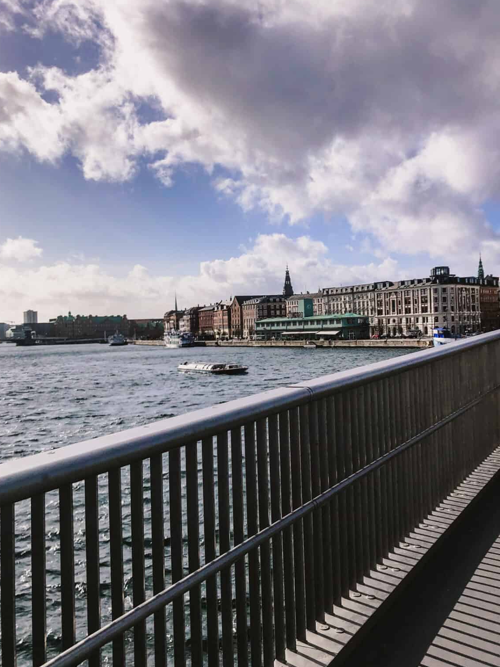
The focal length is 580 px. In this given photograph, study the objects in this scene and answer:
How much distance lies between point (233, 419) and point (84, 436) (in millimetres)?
24681

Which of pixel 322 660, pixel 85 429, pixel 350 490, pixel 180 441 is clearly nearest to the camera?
pixel 180 441

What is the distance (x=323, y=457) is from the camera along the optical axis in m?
2.67

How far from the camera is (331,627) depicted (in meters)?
2.61

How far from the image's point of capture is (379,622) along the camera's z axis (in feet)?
9.23

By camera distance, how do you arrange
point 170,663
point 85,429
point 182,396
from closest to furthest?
1. point 170,663
2. point 85,429
3. point 182,396

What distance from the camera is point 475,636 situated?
2.61 meters

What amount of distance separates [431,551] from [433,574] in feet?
0.67

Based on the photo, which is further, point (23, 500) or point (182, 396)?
point (182, 396)

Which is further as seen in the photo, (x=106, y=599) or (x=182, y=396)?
(x=182, y=396)

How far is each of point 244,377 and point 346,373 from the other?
58.8m

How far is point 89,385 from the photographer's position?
178 ft

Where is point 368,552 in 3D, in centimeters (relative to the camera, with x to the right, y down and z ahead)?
(63, 117, 309)

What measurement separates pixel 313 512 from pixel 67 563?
4.41ft

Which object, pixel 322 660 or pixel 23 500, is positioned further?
pixel 322 660

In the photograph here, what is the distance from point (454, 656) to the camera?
2473mm

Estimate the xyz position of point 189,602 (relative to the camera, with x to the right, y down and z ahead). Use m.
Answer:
(-0.20, 0.90, 1.97)

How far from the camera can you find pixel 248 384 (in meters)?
52.4

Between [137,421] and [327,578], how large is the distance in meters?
26.4

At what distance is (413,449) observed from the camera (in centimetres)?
372

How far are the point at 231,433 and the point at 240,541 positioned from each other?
42cm

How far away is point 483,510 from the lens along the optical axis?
4.28 m

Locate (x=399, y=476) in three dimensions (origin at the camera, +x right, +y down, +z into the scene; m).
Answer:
(0.91, 0.87, 3.51)
